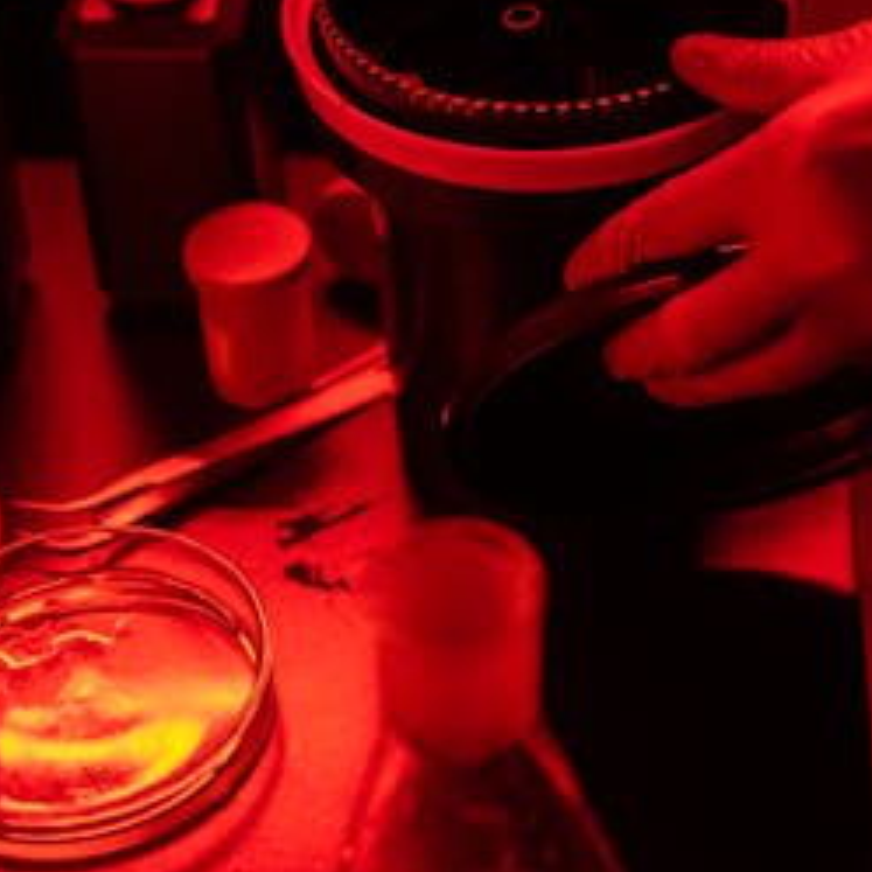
Weighing pixel <120, 285> against pixel <621, 152> for camera distance, the nearer is pixel <621, 152>.
The plastic bottle at <162, 96> appears at a camera distance of 103.1 centimeters.
From the viewpoint of this photo, the thin metal tool at <225, 450> is 101.4 centimeters away.
